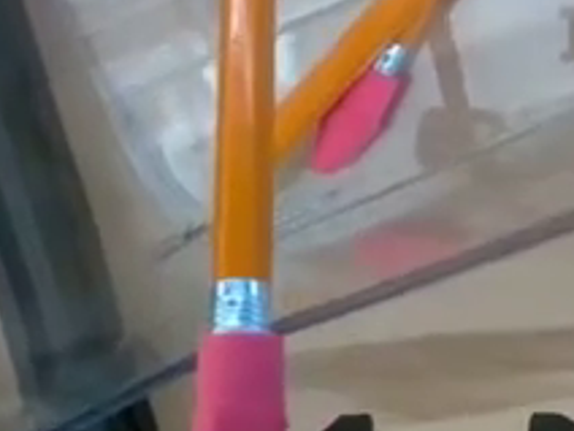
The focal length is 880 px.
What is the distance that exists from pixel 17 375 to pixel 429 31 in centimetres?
12.9

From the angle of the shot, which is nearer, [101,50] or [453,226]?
[453,226]

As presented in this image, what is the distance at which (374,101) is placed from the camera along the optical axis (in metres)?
0.188

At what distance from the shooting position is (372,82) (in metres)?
0.188

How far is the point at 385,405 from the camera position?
20.5 cm

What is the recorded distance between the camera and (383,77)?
187mm

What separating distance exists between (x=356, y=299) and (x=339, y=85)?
0.161 feet

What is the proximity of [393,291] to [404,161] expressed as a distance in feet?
0.097

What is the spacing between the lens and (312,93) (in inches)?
7.45

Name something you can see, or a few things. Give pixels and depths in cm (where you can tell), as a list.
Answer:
- black frame rail (9, 229): 21.4 cm
- orange pencil (245, 66)

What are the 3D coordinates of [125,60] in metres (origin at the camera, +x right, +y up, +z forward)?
(-0.037, 0.036, 0.215)

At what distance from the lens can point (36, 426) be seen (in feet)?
0.736

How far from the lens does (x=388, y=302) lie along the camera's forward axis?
0.200 meters

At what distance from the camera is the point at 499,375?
193mm

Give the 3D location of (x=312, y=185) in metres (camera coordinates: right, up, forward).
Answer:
(0.006, 0.006, 0.203)

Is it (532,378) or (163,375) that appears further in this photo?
(163,375)

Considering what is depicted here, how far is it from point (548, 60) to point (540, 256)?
1.60 inches
